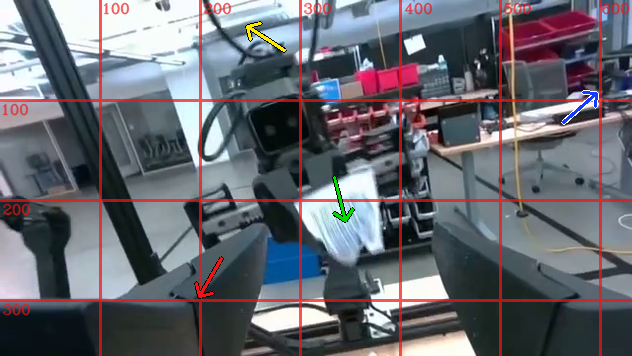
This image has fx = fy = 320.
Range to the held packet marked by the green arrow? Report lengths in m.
0.19
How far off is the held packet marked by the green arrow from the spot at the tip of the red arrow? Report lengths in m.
0.13
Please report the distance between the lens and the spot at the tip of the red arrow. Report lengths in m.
0.06
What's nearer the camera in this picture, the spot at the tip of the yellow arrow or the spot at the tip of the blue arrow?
spot at the tip of the blue arrow
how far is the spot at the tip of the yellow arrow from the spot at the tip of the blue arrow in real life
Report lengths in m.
4.32
